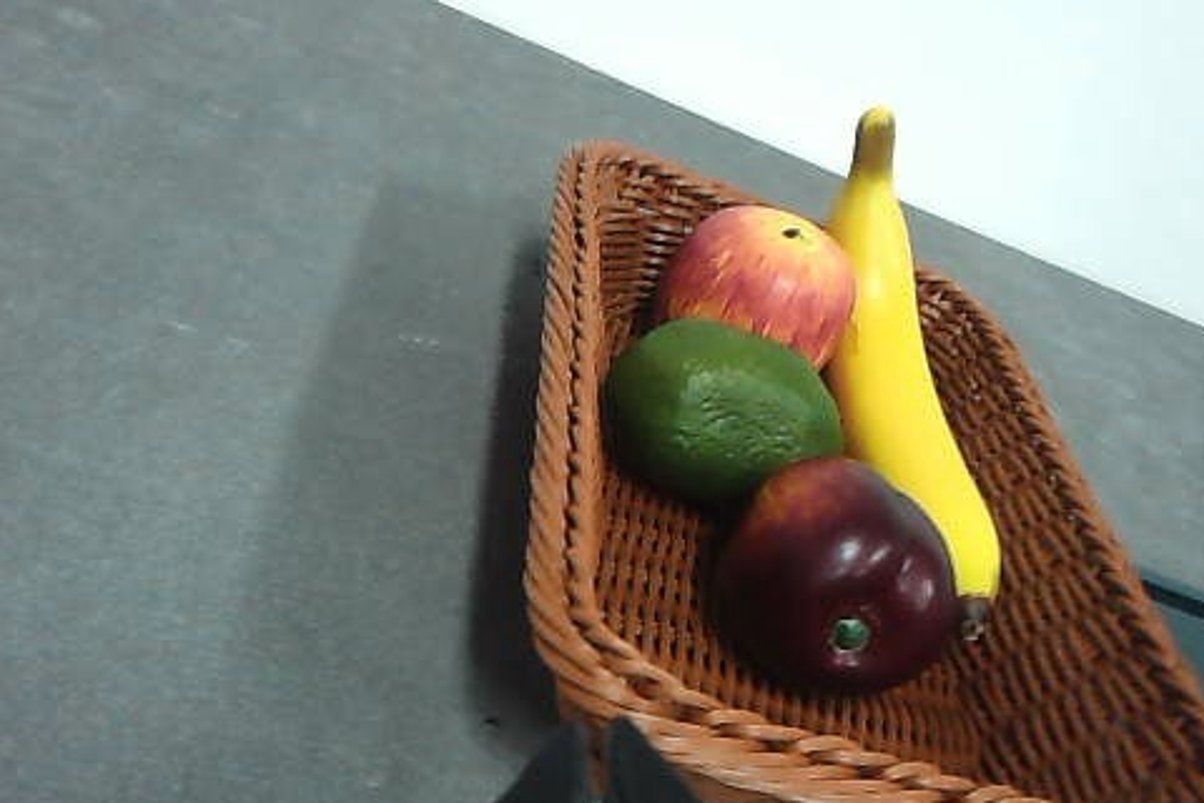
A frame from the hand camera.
(1) Any idea how far the yellow banana seen at (899,380) is from the glossy dark maroon plum seen at (836,578) (cm)?
Solution: ~14.0 cm
(2) gripper aperture needed for the glossy dark maroon plum (cm)?
Solution: ~6.3 cm
(3) Check which of the glossy dark maroon plum and the yellow banana is farther from the camera.
Solution: the yellow banana
